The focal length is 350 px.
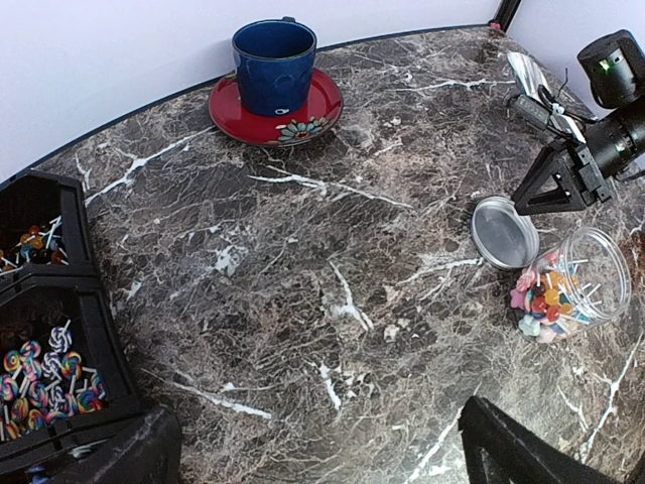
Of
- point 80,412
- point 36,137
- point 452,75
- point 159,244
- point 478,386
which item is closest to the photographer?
point 80,412

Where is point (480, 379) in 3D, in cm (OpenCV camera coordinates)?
(15.1, 12.3, 27.2)

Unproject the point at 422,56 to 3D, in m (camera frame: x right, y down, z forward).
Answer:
(0.174, -0.299, 0.480)

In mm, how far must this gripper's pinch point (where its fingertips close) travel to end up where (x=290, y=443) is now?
183

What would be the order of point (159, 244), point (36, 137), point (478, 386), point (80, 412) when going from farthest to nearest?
point (36, 137) → point (159, 244) → point (478, 386) → point (80, 412)

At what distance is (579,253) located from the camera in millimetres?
241

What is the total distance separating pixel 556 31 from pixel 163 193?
814 millimetres

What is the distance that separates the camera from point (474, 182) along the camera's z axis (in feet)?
1.214

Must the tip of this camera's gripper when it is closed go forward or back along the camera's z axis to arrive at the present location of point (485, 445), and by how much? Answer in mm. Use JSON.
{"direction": "back", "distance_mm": 18}

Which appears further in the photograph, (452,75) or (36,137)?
(452,75)

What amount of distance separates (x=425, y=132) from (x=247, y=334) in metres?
0.312

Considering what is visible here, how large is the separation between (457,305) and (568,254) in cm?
11.5

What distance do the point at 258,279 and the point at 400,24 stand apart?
512 mm

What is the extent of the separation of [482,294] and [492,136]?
0.231 m

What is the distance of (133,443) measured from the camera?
0.067 m

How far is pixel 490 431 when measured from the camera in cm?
7.2

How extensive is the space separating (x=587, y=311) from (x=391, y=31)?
1.740ft

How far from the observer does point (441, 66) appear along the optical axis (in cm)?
47.3

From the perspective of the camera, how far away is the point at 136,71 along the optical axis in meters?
0.357

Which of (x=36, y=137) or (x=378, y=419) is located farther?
(x=36, y=137)

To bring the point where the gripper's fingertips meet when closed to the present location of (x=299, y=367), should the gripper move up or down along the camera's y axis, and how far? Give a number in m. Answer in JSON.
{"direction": "down", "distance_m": 0.047}

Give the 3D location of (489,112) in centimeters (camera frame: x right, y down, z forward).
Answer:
(25.5, -19.1, 43.4)

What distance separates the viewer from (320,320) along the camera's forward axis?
289mm

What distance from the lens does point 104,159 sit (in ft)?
1.143

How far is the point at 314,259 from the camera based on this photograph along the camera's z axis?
1.029ft

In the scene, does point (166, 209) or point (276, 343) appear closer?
point (276, 343)

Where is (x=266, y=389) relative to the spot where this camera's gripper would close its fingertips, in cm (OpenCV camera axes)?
(-4.0, 6.3, 16.8)
